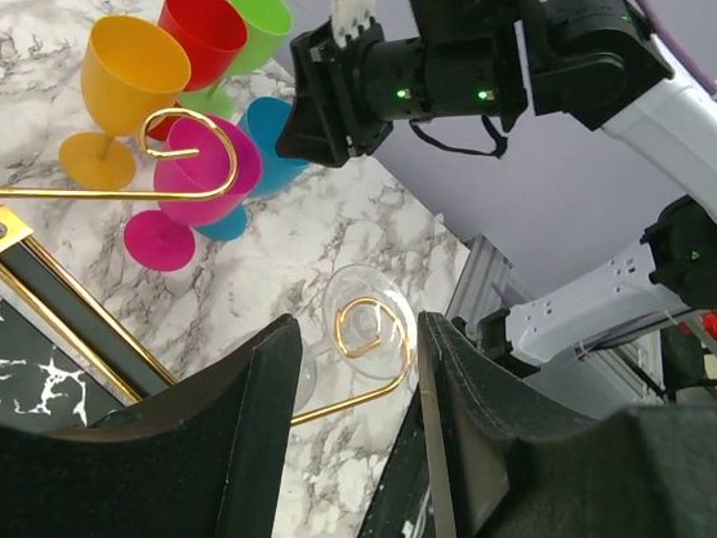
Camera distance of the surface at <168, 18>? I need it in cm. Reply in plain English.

I'd say 48.0 cm.

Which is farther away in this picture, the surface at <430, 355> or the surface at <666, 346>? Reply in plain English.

The more distant is the surface at <666, 346>.

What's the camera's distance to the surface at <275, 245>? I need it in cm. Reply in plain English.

Around 64.4 cm.

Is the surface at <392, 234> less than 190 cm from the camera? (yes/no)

yes

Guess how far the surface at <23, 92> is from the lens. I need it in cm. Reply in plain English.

54.1 cm, roughly.

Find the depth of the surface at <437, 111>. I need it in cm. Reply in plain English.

I'd say 34.7 cm.

